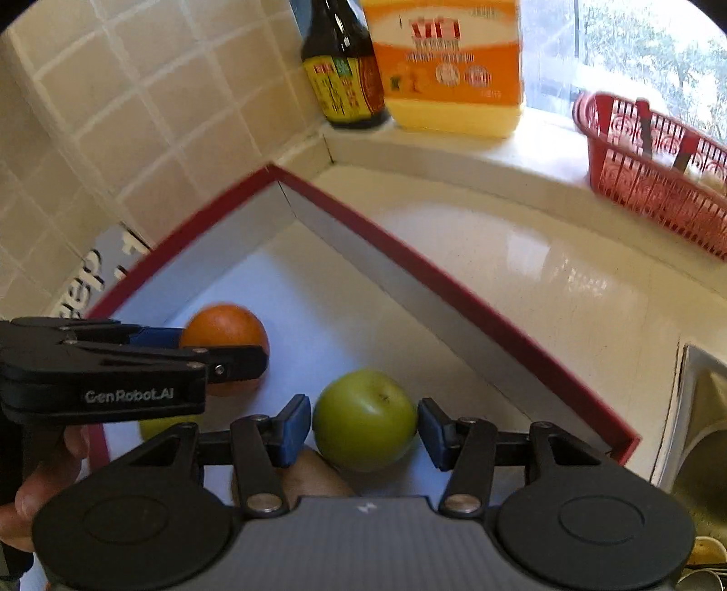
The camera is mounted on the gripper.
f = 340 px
Which one's nearer, point (x=517, y=63) or point (x=416, y=150)?

Going with point (x=517, y=63).

Say which is more distant from the camera: point (x=465, y=488) or point (x=304, y=319).

I'd go with point (x=304, y=319).

Which one is less deep in the scene, point (x=549, y=212) or point (x=471, y=408)?

Point (x=471, y=408) is nearer the lens.

Find the depth of point (x=318, y=506).

Looks like 5.5 centimeters.

Please determine how far apart point (x=318, y=506) and point (x=549, y=212) are.

approx 31.6 centimeters

